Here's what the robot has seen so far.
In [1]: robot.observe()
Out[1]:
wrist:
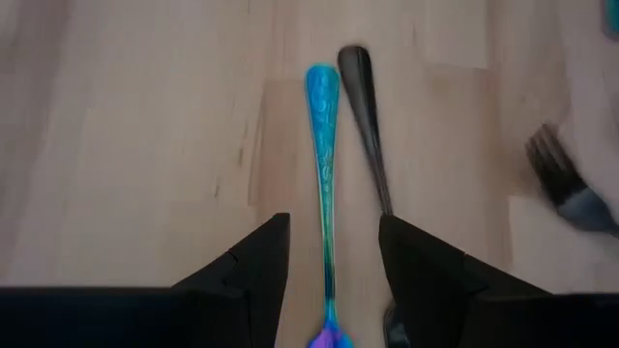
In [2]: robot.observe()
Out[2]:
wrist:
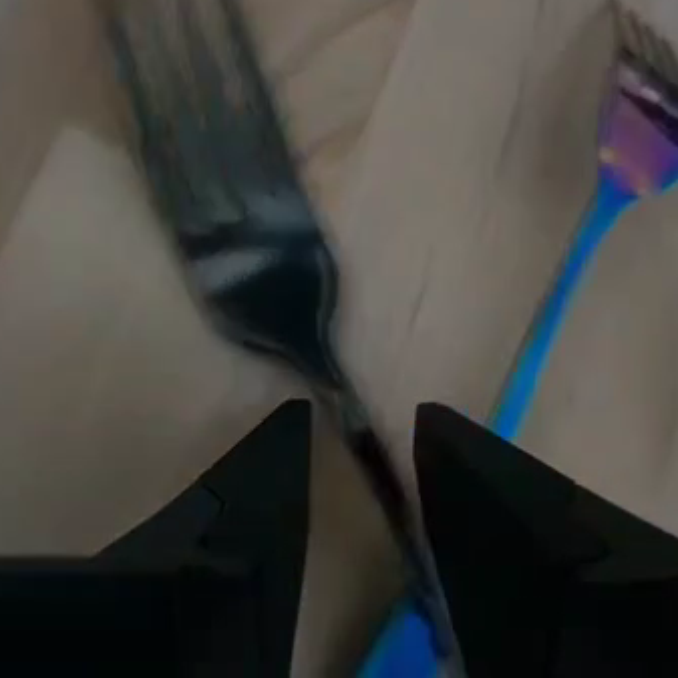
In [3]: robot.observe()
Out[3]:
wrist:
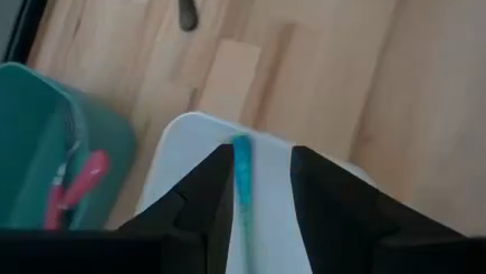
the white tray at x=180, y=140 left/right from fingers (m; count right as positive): -0.05
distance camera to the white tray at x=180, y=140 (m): 0.25
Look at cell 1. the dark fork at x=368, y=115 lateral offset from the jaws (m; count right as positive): 0.02
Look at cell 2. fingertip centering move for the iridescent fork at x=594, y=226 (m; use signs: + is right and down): [0.05, -0.03]
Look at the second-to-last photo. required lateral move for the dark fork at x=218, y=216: left
